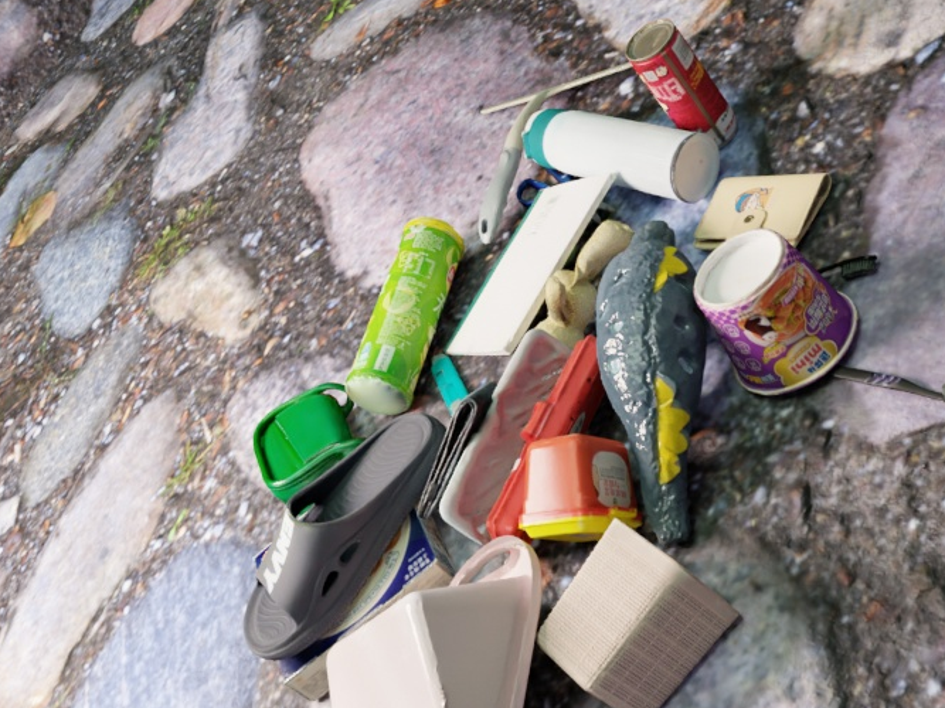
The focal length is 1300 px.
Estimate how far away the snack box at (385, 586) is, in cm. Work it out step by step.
Edges: (437, 535), (296, 693)
Real size: about 19.9 cm
Size in the image = sqrt((437 - 296)^2 + (693 - 535)^2) = 212 px
Depth = focal length * real size / size in the image = 1300 * 19.9 / 212 = 122.0 cm
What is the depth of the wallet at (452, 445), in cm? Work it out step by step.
Edges: (481, 388), (427, 520)
Real size: about 12.8 cm
Size in the image = sqrt((481 - 427)^2 + (520 - 388)^2) = 143 px
Depth = focal length * real size / size in the image = 1300 * 12.8 / 143 = 116.4 cm
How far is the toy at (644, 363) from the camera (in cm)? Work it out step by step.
Edges: (663, 221), (663, 546)
Real size: about 27.2 cm
Size in the image = 546 - 221 = 325 px
Depth = focal length * real size / size in the image = 1300 * 27.2 / 325 = 108.8 cm
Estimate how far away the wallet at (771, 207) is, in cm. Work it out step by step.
Edges: (696, 244), (830, 176)
Real size: about 13.6 cm
Size in the image = sqrt((830 - 696)^2 + (244 - 176)^2) = 150 px
Depth = focal length * real size / size in the image = 1300 * 13.6 / 150 = 117.9 cm
